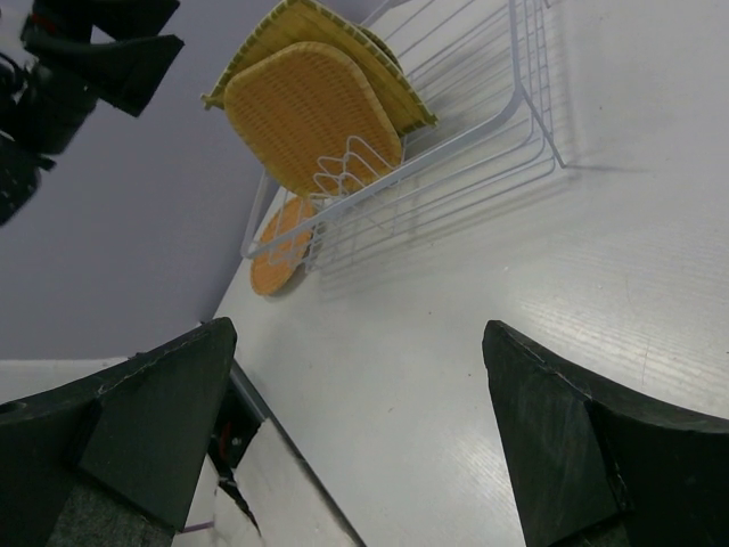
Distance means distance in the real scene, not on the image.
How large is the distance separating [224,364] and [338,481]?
0.363 m

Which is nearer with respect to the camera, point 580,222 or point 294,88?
point 580,222

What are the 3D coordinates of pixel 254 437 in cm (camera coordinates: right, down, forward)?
(-15.7, 21.8, 58.7)

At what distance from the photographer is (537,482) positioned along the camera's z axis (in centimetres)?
9.7

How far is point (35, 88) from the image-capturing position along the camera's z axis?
0.418 meters

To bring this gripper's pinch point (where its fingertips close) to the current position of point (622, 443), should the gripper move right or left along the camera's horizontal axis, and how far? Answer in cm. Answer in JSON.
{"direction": "right", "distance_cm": 4.1}

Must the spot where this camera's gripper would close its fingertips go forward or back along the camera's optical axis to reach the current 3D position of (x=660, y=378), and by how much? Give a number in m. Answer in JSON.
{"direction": "forward", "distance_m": 0.129}

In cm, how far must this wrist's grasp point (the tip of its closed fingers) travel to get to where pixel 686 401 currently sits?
23.2

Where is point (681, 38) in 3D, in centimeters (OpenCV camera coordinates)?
(25.1, -19.0, 36.0)

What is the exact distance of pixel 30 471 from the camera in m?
0.062

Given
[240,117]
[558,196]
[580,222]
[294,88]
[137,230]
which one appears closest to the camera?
[580,222]

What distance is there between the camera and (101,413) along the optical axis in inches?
3.04

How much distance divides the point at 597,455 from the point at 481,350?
324mm

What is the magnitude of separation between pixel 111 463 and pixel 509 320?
339 millimetres

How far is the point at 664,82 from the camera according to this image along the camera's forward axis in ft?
1.169

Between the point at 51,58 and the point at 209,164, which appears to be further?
the point at 209,164

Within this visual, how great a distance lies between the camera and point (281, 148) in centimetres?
59.6

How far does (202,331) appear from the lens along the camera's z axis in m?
0.125

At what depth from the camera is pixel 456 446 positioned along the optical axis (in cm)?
36.8

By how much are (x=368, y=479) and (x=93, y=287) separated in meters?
0.649

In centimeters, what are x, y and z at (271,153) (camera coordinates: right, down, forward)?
(-13.7, -16.0, 60.2)

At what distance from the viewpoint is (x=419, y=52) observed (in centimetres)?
68.2

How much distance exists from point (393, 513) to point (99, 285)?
68.8cm

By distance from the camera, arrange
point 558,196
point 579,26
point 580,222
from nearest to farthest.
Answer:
point 580,222 < point 558,196 < point 579,26

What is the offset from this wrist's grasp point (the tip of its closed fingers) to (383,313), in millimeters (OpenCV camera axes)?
(16, 29, 353)

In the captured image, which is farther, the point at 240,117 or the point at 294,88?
the point at 240,117

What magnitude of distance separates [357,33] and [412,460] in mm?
421
